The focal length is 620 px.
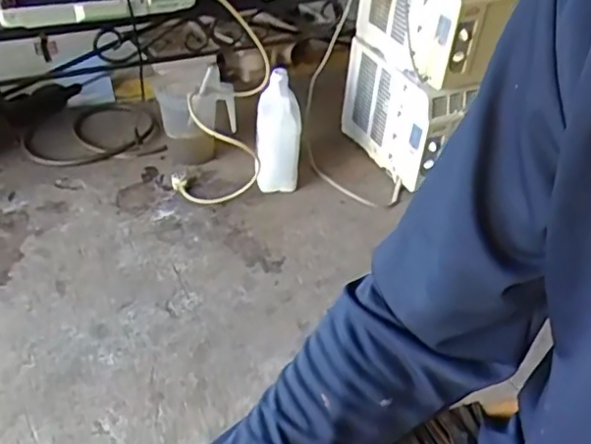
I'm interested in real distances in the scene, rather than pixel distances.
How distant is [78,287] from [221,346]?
347 millimetres

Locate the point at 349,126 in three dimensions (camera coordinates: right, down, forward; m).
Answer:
(0.163, -0.286, 1.863)

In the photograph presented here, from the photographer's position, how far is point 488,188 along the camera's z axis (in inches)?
14.06

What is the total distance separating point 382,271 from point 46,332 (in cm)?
97.2

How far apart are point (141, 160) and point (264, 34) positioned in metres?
0.56

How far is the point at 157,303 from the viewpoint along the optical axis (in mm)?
1322

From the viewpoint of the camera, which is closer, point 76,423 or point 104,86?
point 76,423

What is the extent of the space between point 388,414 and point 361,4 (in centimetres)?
142.9

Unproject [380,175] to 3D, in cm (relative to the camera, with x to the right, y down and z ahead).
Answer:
(24.7, -13.6, 181.3)

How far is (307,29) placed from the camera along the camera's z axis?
222.9 centimetres

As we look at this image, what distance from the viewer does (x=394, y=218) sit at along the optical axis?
1.62m

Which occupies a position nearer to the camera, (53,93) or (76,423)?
(76,423)

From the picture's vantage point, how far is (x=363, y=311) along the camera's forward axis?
17.81 inches

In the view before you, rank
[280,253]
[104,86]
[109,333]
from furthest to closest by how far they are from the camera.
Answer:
[104,86], [280,253], [109,333]

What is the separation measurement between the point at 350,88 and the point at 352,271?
0.60 metres

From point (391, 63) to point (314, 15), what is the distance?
71.2 cm

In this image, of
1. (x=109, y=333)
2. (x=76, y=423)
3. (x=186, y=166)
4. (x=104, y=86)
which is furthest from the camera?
(x=104, y=86)

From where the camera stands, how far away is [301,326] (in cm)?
132.6

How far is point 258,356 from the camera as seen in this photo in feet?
4.09

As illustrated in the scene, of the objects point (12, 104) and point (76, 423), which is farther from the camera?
point (12, 104)

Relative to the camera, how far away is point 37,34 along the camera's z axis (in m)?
1.34

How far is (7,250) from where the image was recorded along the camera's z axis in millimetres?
1411

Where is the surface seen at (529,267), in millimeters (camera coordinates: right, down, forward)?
(138, 27, 367)
